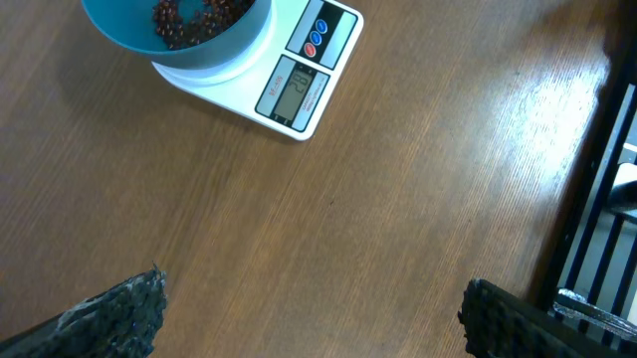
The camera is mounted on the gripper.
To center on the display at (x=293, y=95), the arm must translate left.
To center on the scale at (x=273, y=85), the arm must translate left.
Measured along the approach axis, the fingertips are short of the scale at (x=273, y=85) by 26.9 cm.
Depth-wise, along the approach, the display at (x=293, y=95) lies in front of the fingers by 26.3 cm.
